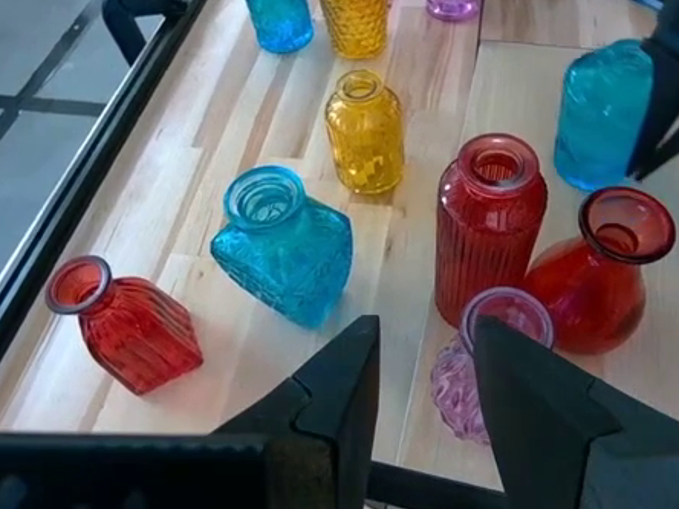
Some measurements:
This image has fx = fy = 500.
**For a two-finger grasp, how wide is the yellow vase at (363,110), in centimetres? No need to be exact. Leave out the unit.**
6

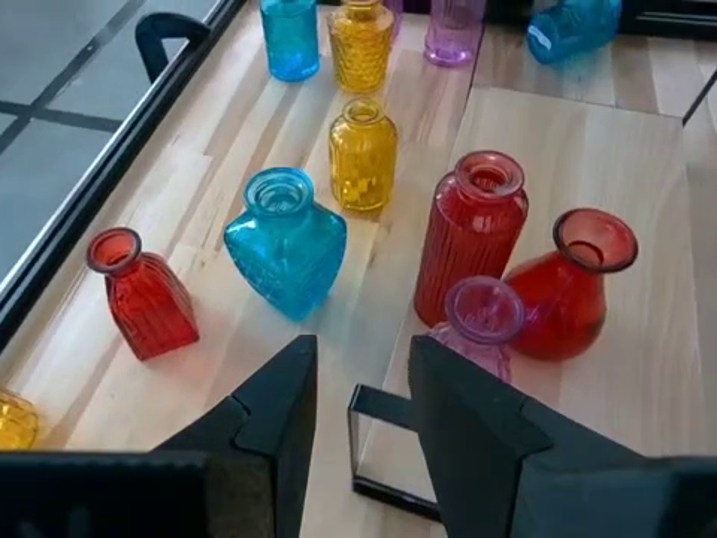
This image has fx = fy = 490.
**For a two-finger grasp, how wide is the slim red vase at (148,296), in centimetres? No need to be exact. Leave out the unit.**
5

